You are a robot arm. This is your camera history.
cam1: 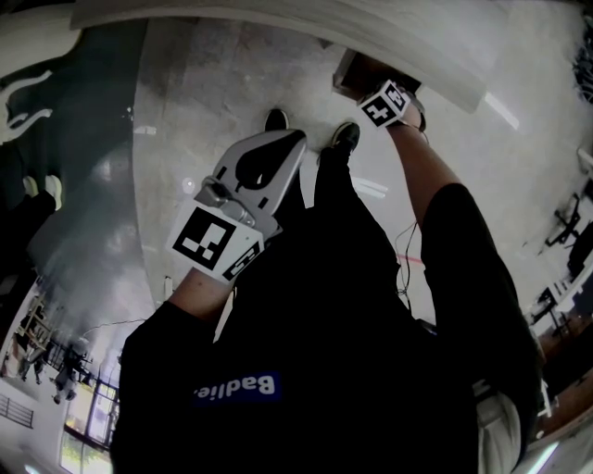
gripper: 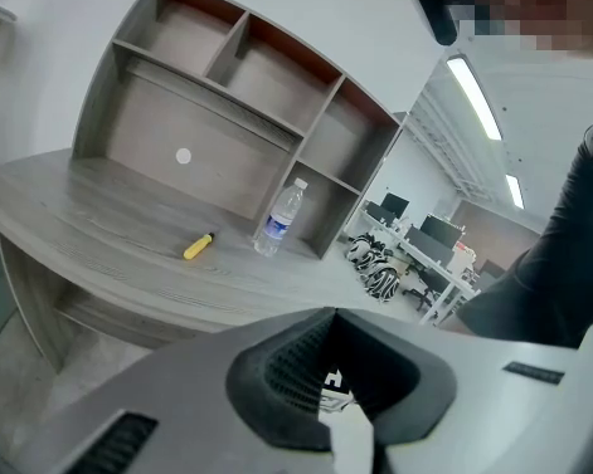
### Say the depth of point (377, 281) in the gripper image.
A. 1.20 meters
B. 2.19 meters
B. 2.19 meters

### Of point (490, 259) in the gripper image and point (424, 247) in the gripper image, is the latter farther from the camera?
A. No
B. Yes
A. No

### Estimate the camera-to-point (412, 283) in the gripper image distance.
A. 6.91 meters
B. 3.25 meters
B. 3.25 meters

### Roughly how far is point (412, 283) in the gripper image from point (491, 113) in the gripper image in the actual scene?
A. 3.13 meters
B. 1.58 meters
A. 3.13 meters

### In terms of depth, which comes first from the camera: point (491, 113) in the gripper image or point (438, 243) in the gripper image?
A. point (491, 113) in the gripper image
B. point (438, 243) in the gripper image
A. point (491, 113) in the gripper image

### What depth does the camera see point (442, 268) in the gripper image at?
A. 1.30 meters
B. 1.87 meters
B. 1.87 meters

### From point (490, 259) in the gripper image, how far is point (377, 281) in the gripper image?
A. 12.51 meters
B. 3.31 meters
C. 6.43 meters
B. 3.31 meters

